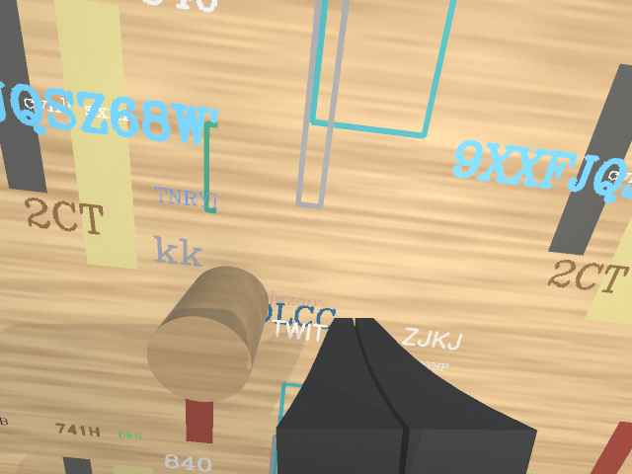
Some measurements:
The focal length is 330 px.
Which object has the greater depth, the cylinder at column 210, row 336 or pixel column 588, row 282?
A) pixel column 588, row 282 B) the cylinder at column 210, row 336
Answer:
A
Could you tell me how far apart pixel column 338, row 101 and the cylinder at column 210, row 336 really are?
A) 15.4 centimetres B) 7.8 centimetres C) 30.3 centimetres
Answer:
B
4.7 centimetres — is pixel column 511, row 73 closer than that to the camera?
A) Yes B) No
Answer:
B
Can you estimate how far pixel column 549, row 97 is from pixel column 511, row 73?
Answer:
1.4 centimetres.
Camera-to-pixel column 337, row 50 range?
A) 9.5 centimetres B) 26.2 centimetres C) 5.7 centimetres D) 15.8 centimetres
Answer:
A
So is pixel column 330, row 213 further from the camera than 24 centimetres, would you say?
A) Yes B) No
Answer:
B
